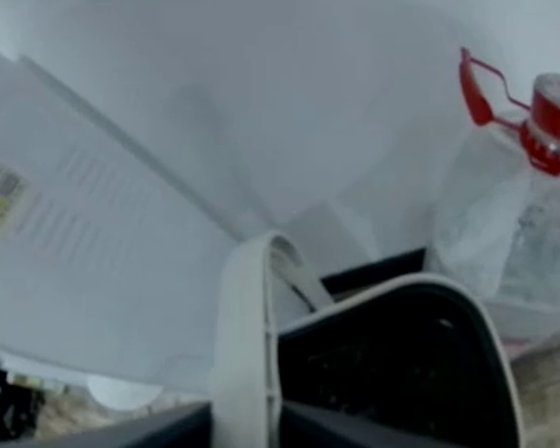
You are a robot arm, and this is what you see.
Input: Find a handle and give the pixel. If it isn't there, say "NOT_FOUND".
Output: (245, 360)
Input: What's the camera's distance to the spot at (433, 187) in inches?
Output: That's 15 in.
